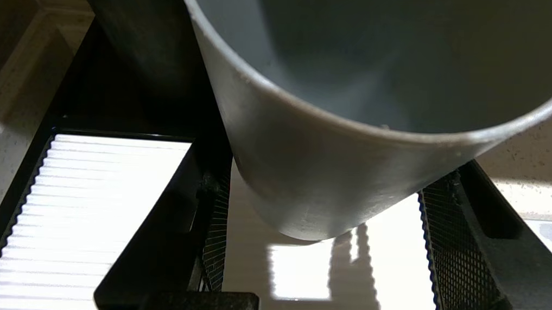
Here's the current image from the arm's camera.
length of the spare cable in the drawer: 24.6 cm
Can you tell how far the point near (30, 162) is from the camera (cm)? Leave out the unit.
18.1
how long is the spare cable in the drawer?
24.6 cm
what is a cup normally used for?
holding drinks
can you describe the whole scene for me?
a grey, cup-like container with a wide round opening fills much of the upper part of the view. black parts with textured, mesh-like strips sit on both sides of it, and there's a bright white ridged panel at the left. strong light and shadows fall on the pale surface below.
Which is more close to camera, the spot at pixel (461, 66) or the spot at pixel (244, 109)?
spot at pixel (244, 109)
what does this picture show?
it's a close-up of a grey, open-topped container between black gripper-like parts, with a brightly lit surface underneath.
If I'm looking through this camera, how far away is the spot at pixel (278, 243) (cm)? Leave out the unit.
16.9
